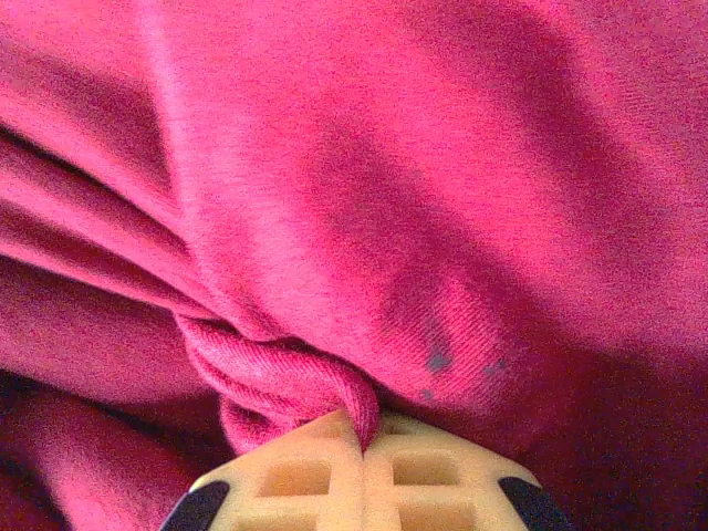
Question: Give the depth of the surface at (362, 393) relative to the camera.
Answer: approximately 7.7 cm

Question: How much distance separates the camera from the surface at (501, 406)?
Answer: approximately 7.5 cm

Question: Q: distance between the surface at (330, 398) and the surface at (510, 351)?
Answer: approximately 3.4 cm

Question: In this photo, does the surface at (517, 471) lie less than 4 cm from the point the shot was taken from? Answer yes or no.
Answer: no

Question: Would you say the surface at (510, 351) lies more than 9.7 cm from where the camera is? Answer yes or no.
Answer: no

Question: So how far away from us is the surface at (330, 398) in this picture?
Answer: approximately 8.3 cm

